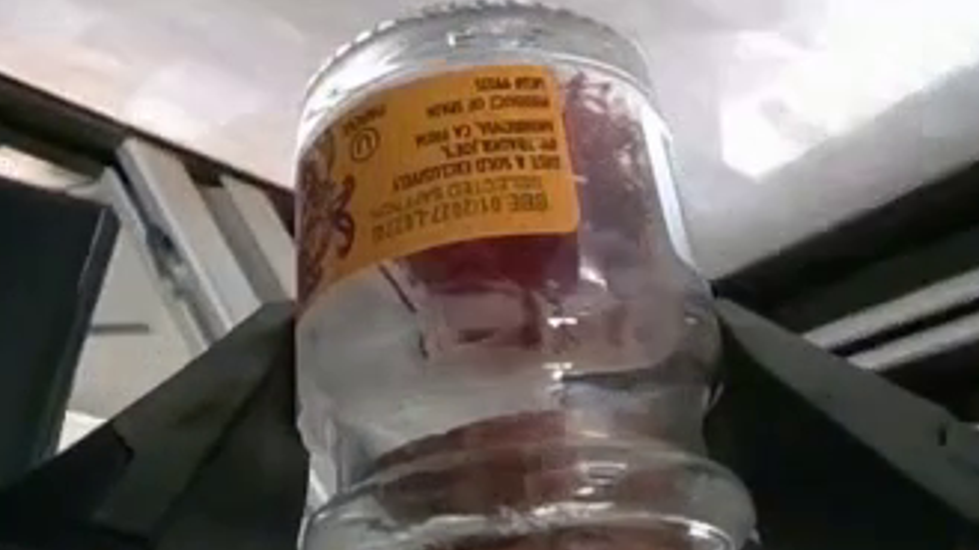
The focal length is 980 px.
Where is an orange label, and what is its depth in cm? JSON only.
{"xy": [435, 170], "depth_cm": 8.8}
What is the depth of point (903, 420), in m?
0.075
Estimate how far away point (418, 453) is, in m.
0.080
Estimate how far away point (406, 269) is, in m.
0.085
